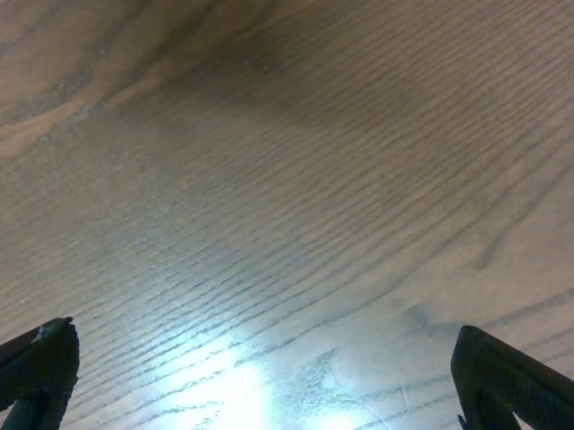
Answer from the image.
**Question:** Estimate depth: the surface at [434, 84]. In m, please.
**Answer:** 0.222 meters.

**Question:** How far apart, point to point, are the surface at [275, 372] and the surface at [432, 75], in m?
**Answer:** 0.193 meters.

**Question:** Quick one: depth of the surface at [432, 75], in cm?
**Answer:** 22.2 centimeters.

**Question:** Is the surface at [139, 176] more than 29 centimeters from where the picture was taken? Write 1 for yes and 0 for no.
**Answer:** 0

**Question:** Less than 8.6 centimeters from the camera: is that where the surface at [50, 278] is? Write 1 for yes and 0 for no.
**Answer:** 0

